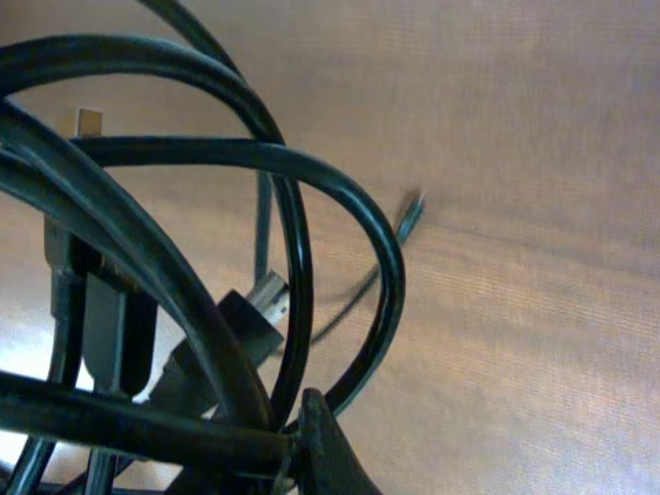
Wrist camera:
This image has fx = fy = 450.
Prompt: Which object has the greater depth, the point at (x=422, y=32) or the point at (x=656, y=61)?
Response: point at (x=422, y=32)

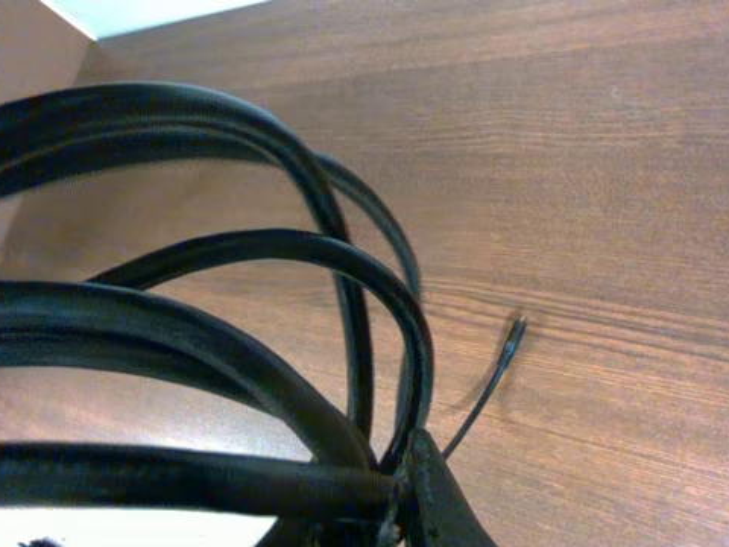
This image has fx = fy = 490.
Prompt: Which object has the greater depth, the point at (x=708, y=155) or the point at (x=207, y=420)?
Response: point at (x=207, y=420)

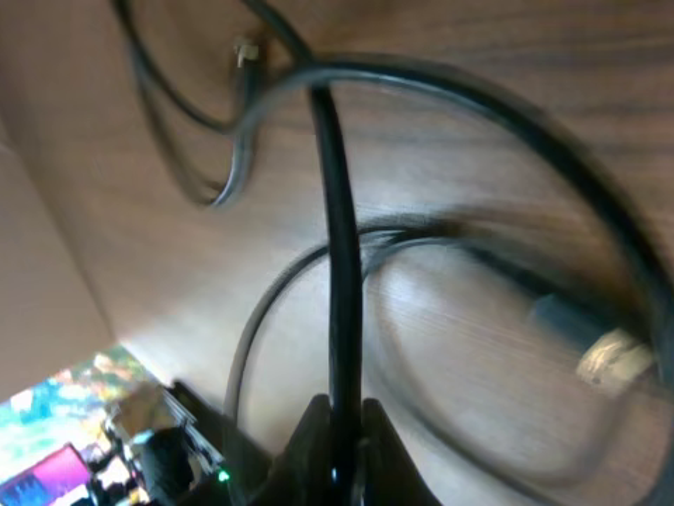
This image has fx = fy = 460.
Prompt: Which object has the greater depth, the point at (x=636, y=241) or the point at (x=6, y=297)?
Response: point at (x=6, y=297)

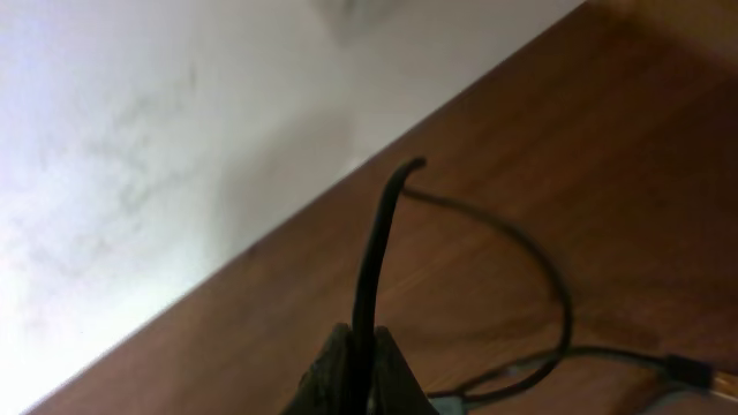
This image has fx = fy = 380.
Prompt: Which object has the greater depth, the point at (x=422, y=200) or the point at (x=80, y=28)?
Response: point at (x=422, y=200)

